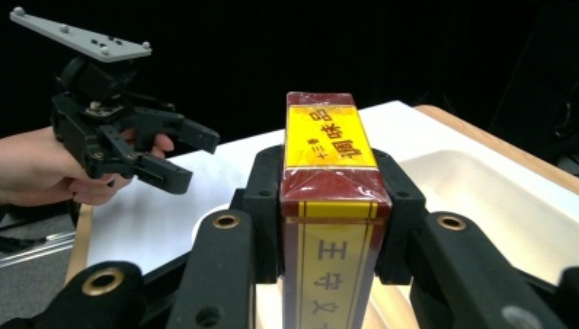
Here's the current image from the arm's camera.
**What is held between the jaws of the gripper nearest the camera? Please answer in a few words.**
A dark red and yellow box

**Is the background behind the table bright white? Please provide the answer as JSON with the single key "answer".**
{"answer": "no"}

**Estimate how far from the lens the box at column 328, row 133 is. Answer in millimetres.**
100 mm

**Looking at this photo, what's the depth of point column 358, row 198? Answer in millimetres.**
75 mm

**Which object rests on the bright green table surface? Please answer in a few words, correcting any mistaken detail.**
The table surface is white, not green; a pale tray rests on it.

